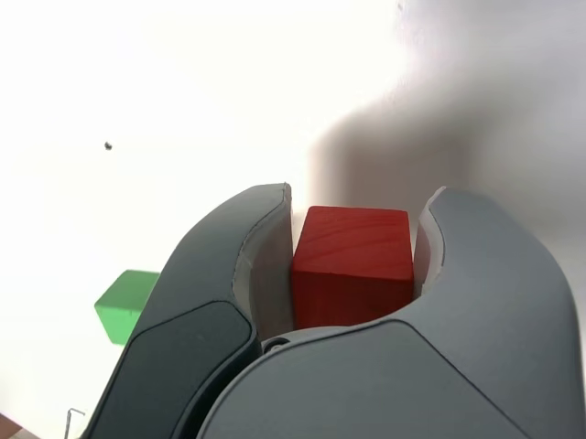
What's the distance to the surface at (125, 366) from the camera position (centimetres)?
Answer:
6.5 cm
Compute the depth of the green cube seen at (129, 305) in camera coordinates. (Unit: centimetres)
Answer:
24.2 cm
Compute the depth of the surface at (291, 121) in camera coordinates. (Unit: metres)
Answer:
0.188 m
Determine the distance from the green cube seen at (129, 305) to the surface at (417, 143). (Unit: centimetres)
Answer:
20.8 cm
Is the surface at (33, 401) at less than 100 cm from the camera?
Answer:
Yep
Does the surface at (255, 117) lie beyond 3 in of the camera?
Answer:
Yep
